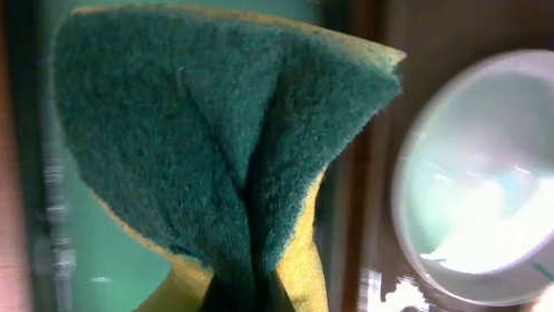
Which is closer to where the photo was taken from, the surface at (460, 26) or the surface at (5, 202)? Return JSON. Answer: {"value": "surface at (5, 202)"}
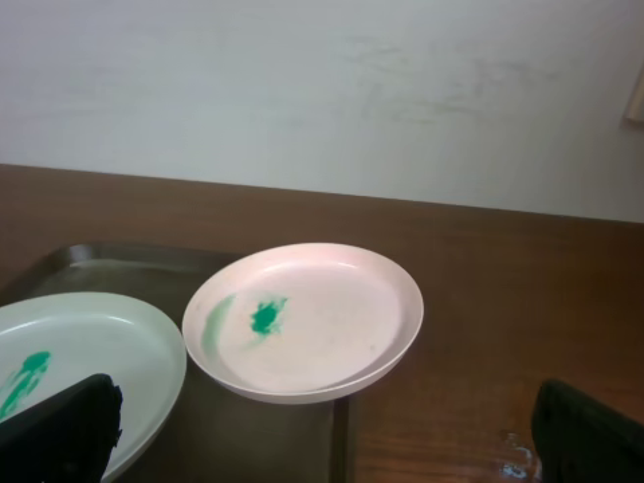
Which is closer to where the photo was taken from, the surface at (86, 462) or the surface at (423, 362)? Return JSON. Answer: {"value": "surface at (86, 462)"}
